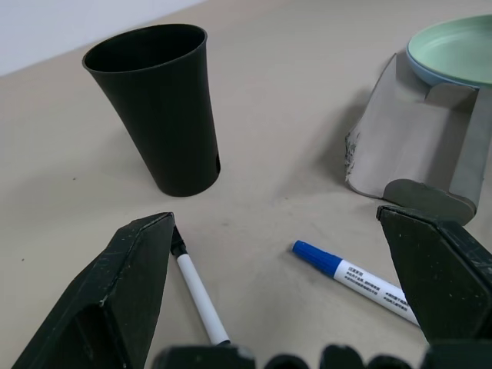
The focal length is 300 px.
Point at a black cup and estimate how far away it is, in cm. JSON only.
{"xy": [161, 104], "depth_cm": 17.0}
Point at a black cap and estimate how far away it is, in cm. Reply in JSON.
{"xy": [178, 245], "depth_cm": 18.7}
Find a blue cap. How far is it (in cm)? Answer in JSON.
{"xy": [317, 257], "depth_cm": 17.1}
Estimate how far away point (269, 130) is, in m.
0.275
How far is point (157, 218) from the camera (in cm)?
9.3
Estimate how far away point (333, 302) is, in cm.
16.0
